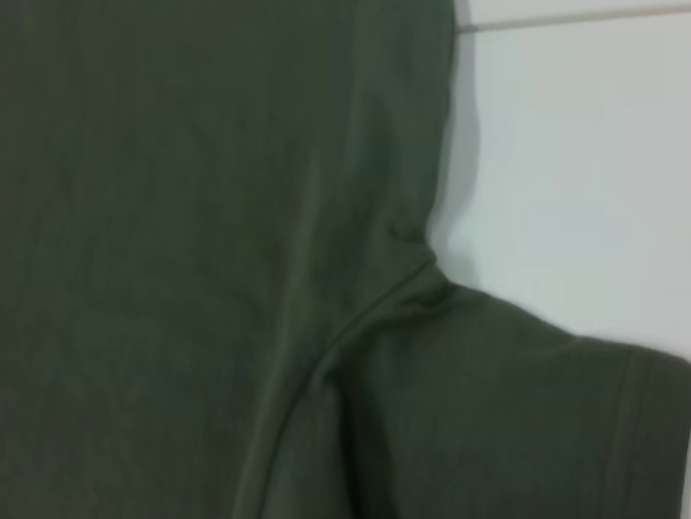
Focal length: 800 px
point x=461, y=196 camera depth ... 278 millimeters
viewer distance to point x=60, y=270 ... 296 millimeters
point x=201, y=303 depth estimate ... 275 millimeters
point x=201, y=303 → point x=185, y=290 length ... 9 millimeters
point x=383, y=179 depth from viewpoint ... 283 millimeters
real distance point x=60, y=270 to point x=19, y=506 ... 84 millimeters
